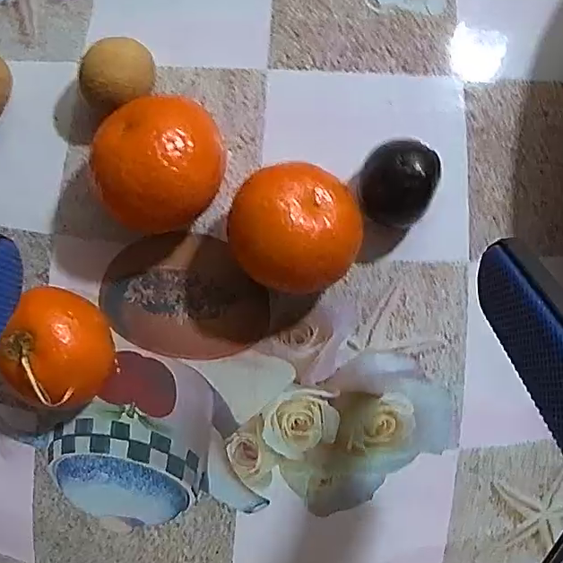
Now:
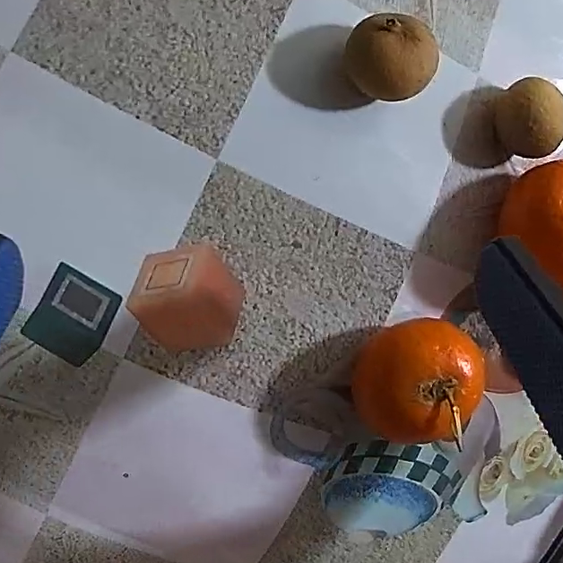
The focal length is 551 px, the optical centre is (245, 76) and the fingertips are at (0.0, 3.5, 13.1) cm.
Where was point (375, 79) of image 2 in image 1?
out of view
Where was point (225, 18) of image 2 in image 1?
out of view
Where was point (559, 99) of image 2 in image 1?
[129, 47]
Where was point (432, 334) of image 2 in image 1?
[32, 299]
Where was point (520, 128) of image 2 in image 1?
[95, 93]
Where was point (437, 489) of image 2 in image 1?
[174, 472]
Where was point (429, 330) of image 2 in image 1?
[32, 295]
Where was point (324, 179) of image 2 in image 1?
out of view
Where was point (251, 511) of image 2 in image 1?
[4, 493]
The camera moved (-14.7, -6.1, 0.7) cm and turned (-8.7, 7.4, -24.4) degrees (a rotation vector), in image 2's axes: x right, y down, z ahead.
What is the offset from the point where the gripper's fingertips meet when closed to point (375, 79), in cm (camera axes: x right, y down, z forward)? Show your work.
Match in image 1: out of view, so can't triangulate
Depth by eye ≈ 14.7 cm
Right of the camera = (x - centre x) · depth / focal length = (375 - 245) · 14.7 / 551 = 3.5 cm
Down from the camera = (y - centre y) · depth / focal length = (79 - 76) · 14.7 / 551 = 0.1 cm
Offset = (right, down, depth) - fingertips = (3.5, 0.1, 14.7) - (0.0, 3.5, 13.1) = (3.5, -3.4, 1.6) cm
Would the fingertips close on that exact spot? no
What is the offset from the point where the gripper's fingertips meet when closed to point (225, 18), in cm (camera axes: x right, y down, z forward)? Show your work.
Match in image 1: out of view, so can't triangulate
Depth by eye ≈ 16.1 cm
Right of the camera = (x - centre x) · depth / focal length = (225 - 245) · 16.1 / 551 = -0.6 cm
Down from the camera = (y - centre y) · depth / focal length = (18 - 76) · 16.1 / 551 = -1.7 cm
Offset = (right, down, depth) - fingertips = (-0.6, -1.7, 16.1) - (0.0, 3.5, 13.1) = (-0.6, -5.2, 3.0) cm
Would the fingertips close on that exact spot? no
